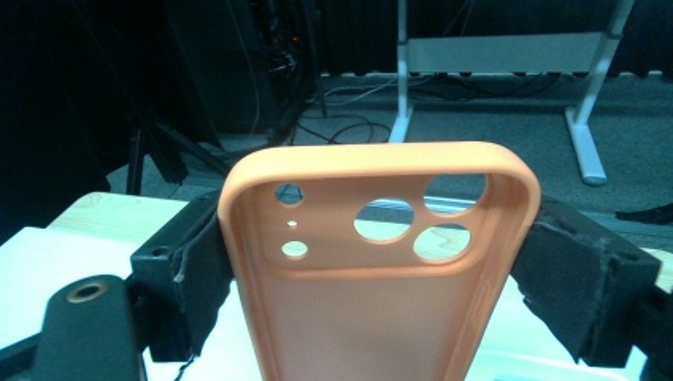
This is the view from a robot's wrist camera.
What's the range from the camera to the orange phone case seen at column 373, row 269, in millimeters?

94mm

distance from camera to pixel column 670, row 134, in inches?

53.9in

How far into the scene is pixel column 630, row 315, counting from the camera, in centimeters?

6.4cm

